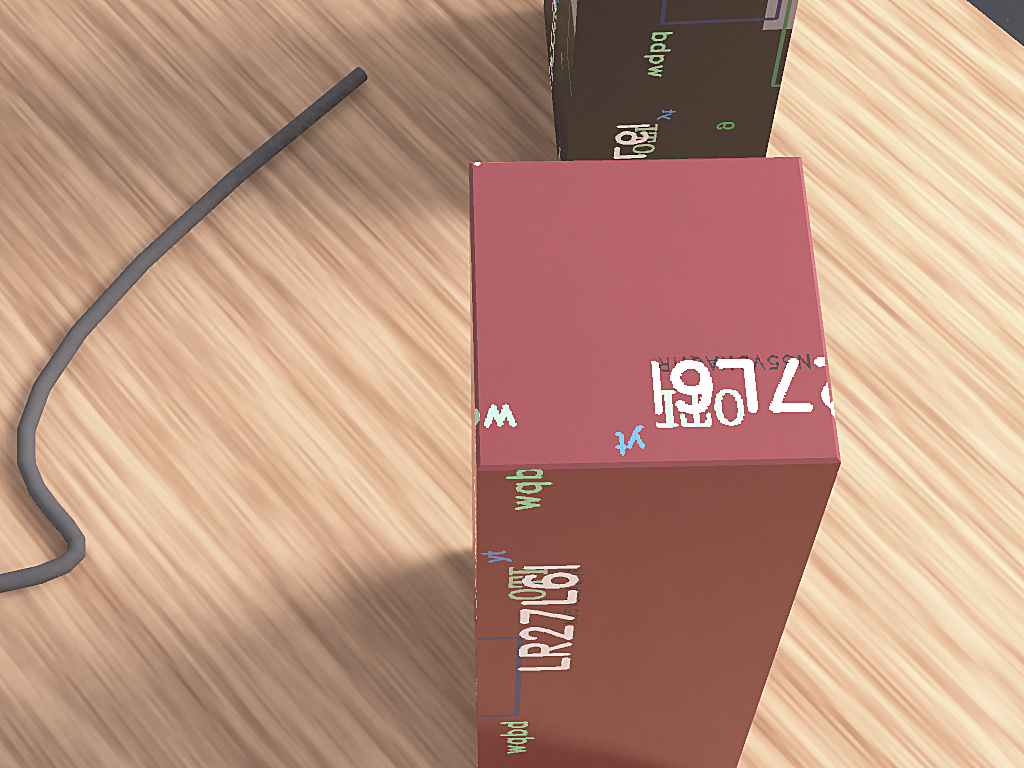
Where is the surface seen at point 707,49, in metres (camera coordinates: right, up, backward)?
(0.056, 0.096, -0.562)

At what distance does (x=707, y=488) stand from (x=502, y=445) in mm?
42

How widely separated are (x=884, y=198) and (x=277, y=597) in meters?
0.237

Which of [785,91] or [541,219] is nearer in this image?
[541,219]

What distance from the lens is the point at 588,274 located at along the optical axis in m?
0.396

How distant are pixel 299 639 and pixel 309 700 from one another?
19 mm

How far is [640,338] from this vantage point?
388 millimetres

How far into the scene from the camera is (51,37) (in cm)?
66.8

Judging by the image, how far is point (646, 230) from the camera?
401 millimetres

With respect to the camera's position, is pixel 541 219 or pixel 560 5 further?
pixel 560 5

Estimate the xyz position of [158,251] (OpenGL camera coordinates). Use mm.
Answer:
(-112, 42, -619)

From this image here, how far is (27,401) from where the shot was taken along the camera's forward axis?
592 millimetres

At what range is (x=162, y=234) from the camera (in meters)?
0.622

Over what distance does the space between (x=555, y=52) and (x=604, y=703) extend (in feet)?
0.777

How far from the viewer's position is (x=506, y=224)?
0.401 metres

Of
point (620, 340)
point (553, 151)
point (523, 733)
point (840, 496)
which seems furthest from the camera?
point (553, 151)

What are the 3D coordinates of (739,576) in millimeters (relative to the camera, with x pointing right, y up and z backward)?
(49, -41, -420)

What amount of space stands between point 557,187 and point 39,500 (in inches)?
9.30

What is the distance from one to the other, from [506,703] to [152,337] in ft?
0.630

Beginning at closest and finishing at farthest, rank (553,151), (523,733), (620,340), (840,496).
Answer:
(620,340), (523,733), (840,496), (553,151)

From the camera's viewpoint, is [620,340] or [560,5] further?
[560,5]

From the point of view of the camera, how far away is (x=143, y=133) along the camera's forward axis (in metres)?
0.648

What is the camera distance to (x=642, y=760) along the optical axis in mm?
522
